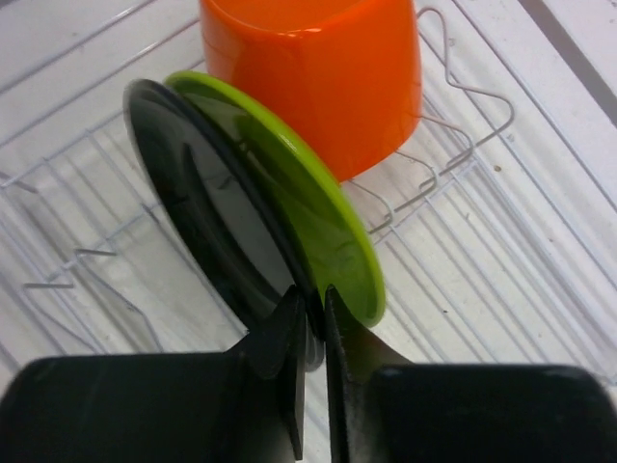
How much further from the camera does pixel column 563, row 154 appear to be than pixel column 466, row 428? Report lengths in mm. Just the number.
Answer: 271
How much further from the camera does the lime-green plate near column 328, row 206 appear to be than pixel column 286, row 313? Report lengths in mm. Just the number.
Answer: 21
How much further from the camera does pixel column 139, row 218 appear to be than pixel column 228, row 100? Report lengths in mm. Just the number.
Answer: 112
How much further from the camera does pixel column 43, row 65 appear to be than pixel column 371, row 95? Report lengths in mm. Just the number.
Answer: 85
Checking: how far is pixel column 371, row 95 from the lime-green plate near column 328, row 206? Report lengths in mm. Just the number.
Answer: 61
how far apart pixel column 139, row 218 and pixel column 286, row 313
Report lengths in mm. Just the number.
Answer: 177
Based on this photo, what's the distance between pixel column 43, row 65 and pixel column 466, row 428? Report lengths in mm. Just the number.
Answer: 318
